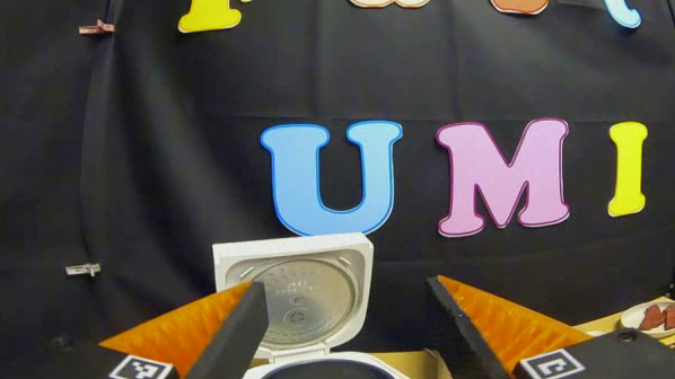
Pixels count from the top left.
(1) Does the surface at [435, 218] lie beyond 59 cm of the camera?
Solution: yes
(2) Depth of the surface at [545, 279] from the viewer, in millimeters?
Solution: Roughly 829 mm.
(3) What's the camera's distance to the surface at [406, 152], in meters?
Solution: It's 0.839 m away.
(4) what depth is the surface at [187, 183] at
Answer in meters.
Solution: Looks like 0.861 m.
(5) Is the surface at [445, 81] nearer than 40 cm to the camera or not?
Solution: no
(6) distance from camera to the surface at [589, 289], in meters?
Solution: Around 0.823 m.
